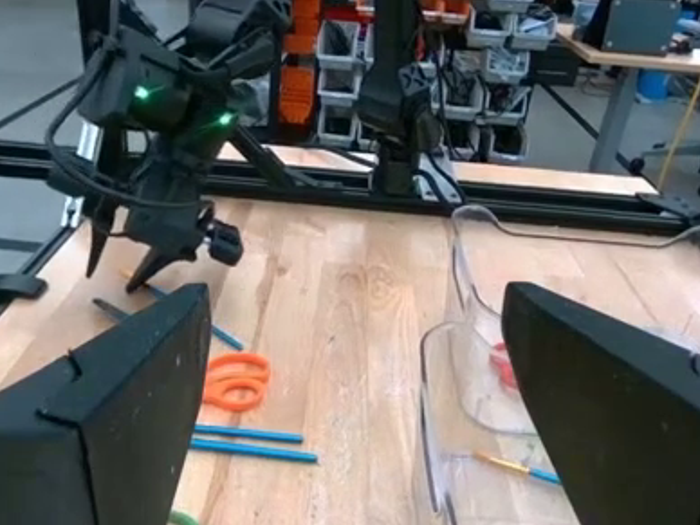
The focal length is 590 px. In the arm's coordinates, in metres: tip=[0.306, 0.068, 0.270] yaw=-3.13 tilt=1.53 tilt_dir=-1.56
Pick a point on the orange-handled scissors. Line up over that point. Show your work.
Orange-handled scissors: pixel (233, 379)
Where the gripper would land: below the picture
Gap right in the picture ≈ -0.058 m
Gap up in the picture ≈ 0.272 m
Picture right, in the arm's axes = (cos(yaw), sin(yaw)) = (cos(-3.13), sin(-3.13)) = (-1.000, -0.012)
Picture up, in the arm's axes = (-sin(yaw), cos(yaw)) = (0.012, -1.000)
Move = gap right * picture right + gap up * picture up = -0.058 * (-1.000, -0.012) + 0.272 * (0.012, -1.000) = (0.061, -0.271) m
Goal = tip + move = (0.306, 0.068) + (0.061, -0.271) = (0.367, -0.203) m
Distance to move = sqrt(0.061^2 + (-0.271)^2) = 0.278 m
Already lined up (within 0.02 m)? 0.278 >= 0.02, so no
